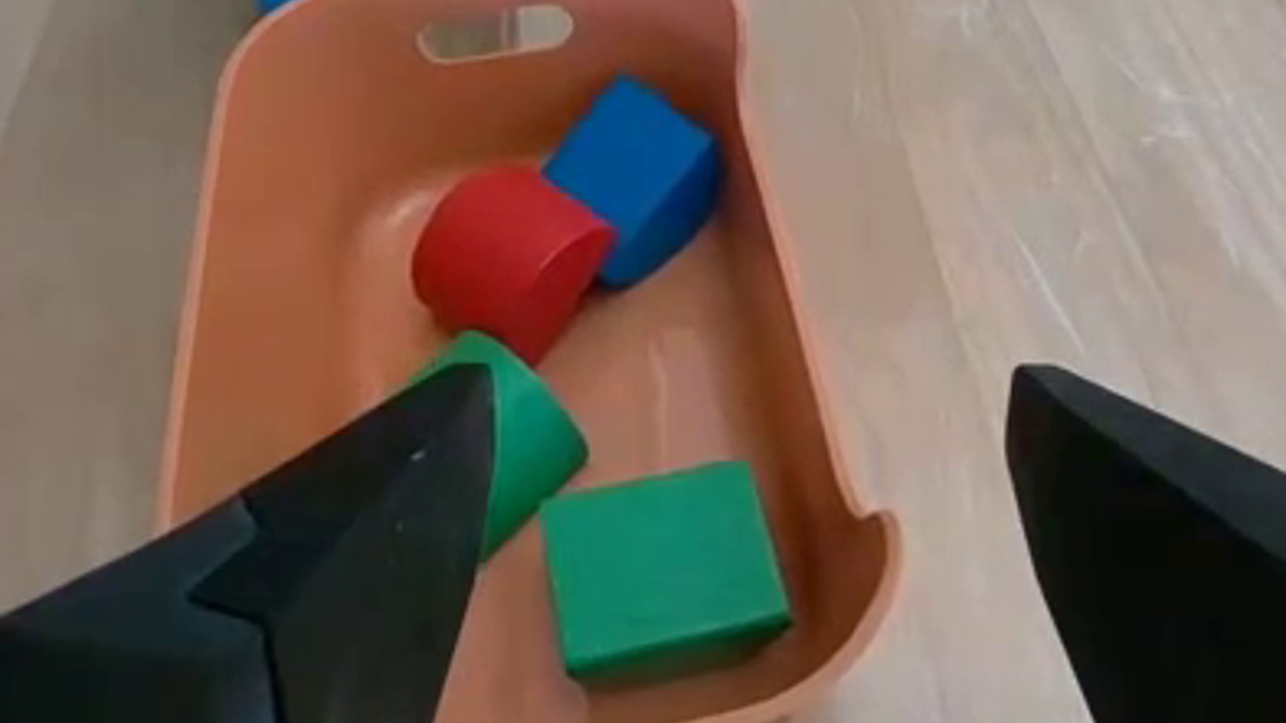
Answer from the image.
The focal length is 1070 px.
[request] Before I do anything, I need to know how wide the red block near [518, 243] is.
[reply] Roughly 3.4 cm.
[request] distance from camera to the green half-round block near [538, 446]?
[reply] Roughly 19.9 cm.
[request] Length of the straight line joining the green half-round block near [538, 446] and the red block near [518, 243]?
[reply] Roughly 4.0 cm.
